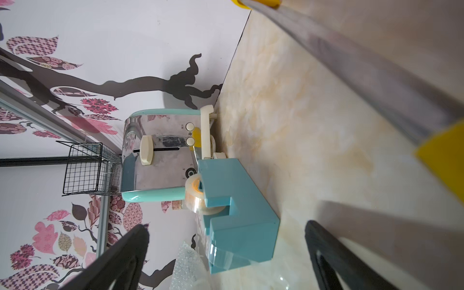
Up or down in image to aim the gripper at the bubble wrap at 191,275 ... down
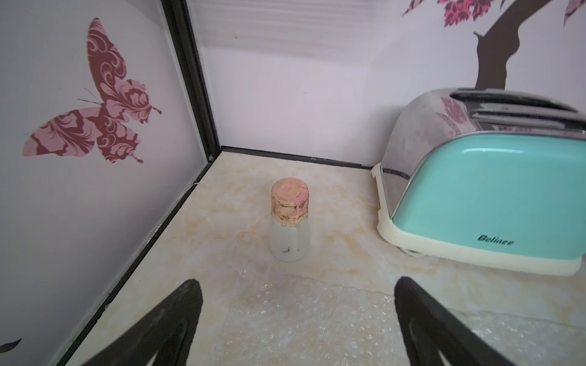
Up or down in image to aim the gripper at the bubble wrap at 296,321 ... down
